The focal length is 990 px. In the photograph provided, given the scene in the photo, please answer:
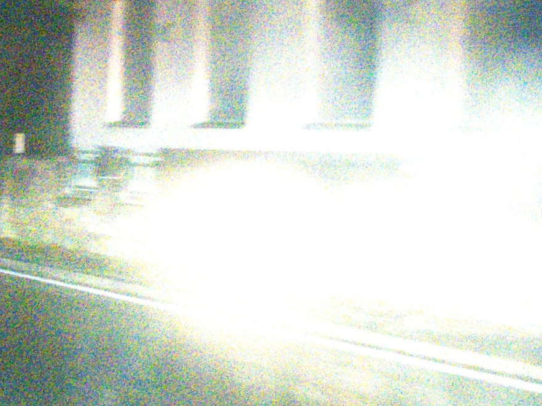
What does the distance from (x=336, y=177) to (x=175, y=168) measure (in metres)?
2.75

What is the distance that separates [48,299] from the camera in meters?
14.3

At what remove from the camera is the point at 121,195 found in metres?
12.9

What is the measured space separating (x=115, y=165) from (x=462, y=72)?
4.96 metres

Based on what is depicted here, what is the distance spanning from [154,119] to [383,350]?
7966 millimetres

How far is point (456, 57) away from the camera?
1003 centimetres

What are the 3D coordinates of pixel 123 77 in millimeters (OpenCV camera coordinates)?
(-2303, -1860, 15458)

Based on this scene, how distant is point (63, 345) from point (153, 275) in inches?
140

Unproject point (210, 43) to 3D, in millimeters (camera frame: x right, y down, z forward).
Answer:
(-838, -2092, 13624)

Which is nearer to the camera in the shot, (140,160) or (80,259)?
(80,259)

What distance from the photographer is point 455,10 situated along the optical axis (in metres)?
10.0

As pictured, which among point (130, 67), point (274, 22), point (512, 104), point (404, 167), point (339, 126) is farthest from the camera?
point (130, 67)

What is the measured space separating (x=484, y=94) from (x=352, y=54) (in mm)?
2113

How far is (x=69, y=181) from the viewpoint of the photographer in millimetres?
14055

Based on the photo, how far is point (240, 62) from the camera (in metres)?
13.2

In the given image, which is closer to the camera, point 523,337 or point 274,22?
point 523,337

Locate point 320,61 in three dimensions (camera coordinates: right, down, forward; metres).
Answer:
(0.59, -1.63, 11.85)

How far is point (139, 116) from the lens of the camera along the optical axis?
1526 centimetres

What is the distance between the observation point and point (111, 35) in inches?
610

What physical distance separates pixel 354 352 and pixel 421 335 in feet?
1.88

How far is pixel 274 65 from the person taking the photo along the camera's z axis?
12311 millimetres

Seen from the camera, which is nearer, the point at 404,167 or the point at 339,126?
the point at 404,167

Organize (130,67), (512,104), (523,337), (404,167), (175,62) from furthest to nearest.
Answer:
(130,67), (175,62), (404,167), (512,104), (523,337)
